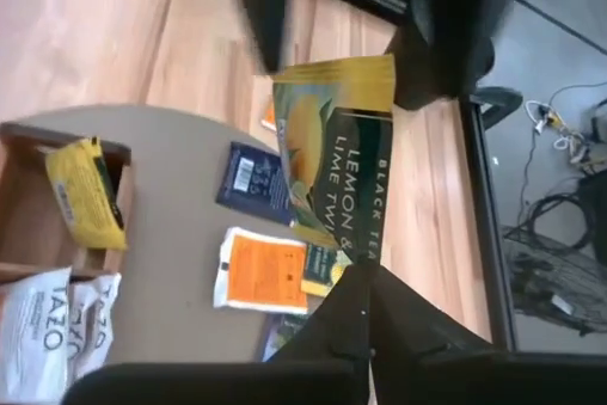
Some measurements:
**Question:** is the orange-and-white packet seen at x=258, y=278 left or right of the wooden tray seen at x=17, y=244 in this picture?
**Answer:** right

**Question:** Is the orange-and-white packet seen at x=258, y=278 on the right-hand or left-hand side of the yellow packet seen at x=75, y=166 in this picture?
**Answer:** right

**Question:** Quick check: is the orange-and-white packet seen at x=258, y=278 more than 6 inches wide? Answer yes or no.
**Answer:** No

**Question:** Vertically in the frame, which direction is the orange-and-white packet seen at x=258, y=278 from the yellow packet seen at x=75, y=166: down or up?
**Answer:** down

